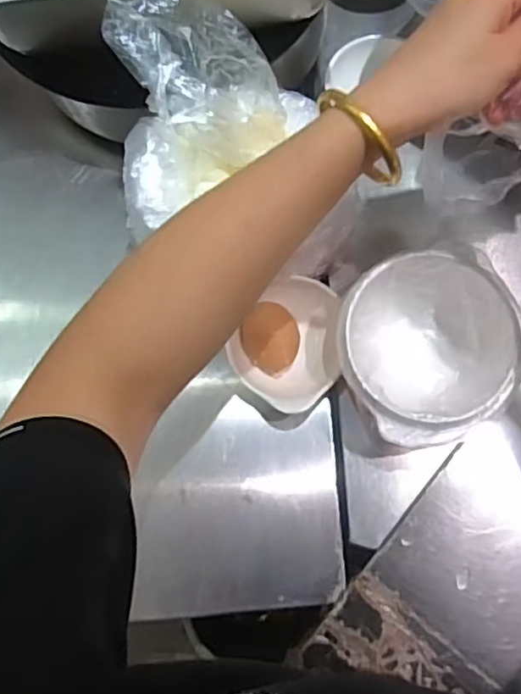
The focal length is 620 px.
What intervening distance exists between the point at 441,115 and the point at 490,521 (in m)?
0.338

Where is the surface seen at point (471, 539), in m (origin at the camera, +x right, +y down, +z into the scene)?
(0.168, 0.151, 0.496)

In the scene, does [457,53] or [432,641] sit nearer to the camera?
[457,53]

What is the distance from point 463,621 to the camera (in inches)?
19.10

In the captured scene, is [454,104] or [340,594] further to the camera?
[340,594]

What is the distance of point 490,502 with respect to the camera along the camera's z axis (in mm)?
499

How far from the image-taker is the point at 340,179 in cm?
31.4

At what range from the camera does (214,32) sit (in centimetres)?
43.2

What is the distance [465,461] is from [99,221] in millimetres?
400

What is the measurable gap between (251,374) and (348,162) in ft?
0.798

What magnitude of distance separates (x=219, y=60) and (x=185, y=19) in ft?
0.132

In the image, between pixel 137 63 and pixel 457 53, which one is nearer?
pixel 457 53

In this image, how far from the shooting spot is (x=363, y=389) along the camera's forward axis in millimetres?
443

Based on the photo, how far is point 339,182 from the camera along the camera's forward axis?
1.032 ft

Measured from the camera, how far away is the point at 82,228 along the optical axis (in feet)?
1.987

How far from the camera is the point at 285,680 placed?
11.25 inches

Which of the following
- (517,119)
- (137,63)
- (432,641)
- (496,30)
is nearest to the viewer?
(496,30)

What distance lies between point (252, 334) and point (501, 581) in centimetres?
27.6

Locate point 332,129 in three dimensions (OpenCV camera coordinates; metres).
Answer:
(0.037, -0.111, 0.302)

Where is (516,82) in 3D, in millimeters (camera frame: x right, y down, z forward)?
(149, -154, 332)

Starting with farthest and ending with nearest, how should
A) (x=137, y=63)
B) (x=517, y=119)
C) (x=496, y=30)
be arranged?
1. (x=137, y=63)
2. (x=517, y=119)
3. (x=496, y=30)

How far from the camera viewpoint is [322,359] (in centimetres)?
52.8

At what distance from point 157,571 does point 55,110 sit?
1.456 ft
